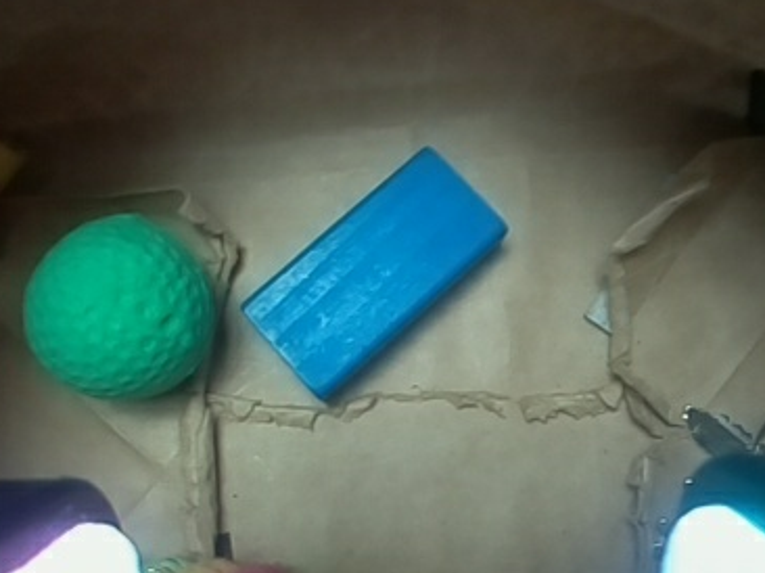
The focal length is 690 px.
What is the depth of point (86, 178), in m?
0.184
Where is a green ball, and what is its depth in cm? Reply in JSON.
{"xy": [118, 304], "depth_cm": 14.0}
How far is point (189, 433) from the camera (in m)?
0.169
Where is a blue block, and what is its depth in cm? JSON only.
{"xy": [358, 285], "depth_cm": 16.6}
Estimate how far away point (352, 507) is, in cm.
17.0
